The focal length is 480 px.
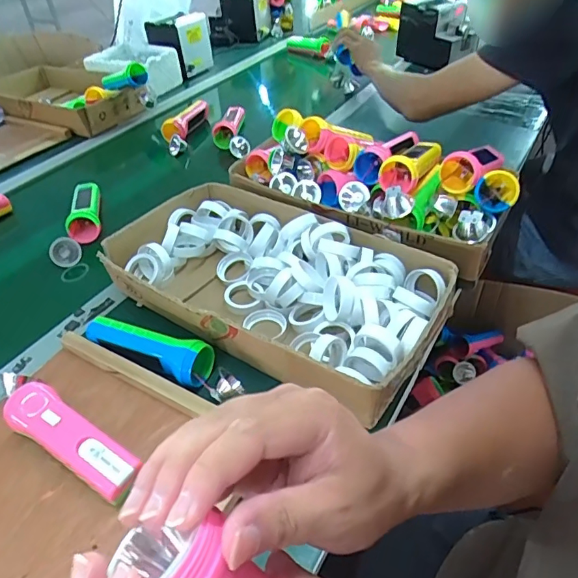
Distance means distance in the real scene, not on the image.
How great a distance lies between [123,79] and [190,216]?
61.4 centimetres

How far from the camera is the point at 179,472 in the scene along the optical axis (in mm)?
193

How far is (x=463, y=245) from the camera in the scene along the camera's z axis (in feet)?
1.98

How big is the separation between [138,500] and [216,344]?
14.94 inches

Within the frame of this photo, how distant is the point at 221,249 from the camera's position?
2.297 ft

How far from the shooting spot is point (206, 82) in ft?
4.48

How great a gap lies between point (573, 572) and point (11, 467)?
49.1 centimetres

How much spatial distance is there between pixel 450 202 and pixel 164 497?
0.55 meters

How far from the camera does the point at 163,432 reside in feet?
1.62

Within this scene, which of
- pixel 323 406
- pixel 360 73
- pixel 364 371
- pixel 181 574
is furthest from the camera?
pixel 360 73

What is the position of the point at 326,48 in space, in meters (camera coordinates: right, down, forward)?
(0.106, -0.682, 1.364)

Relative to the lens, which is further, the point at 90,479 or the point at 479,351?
the point at 479,351

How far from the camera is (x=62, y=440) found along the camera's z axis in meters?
0.46

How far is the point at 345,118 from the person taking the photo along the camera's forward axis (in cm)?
111.3

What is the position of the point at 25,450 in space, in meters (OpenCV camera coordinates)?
(-0.269, 0.165, 0.490)

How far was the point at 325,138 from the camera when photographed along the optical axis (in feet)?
2.32

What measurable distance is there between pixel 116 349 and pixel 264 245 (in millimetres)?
244

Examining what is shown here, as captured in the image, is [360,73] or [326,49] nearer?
[360,73]

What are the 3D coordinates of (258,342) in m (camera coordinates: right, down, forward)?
(-0.033, 0.057, 0.506)

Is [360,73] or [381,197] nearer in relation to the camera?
[381,197]

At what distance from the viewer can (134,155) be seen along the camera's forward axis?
1.21 meters

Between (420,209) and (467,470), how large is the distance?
0.40 metres

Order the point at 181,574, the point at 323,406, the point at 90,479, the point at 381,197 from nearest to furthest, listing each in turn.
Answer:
the point at 181,574 < the point at 323,406 < the point at 90,479 < the point at 381,197
